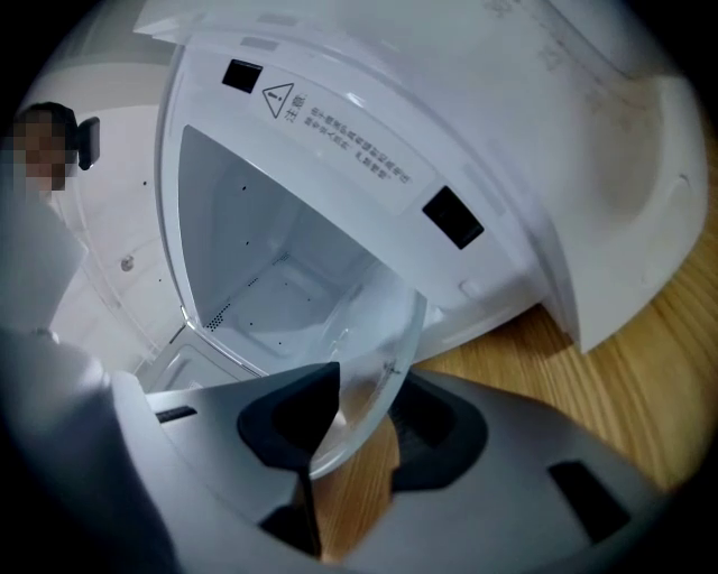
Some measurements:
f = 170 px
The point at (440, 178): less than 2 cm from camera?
No
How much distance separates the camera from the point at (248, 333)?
25.2 cm
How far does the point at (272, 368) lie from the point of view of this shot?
24.3 cm
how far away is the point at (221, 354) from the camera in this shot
20.6 cm
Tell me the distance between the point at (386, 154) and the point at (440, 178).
1.8 cm
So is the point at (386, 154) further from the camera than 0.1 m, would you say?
No
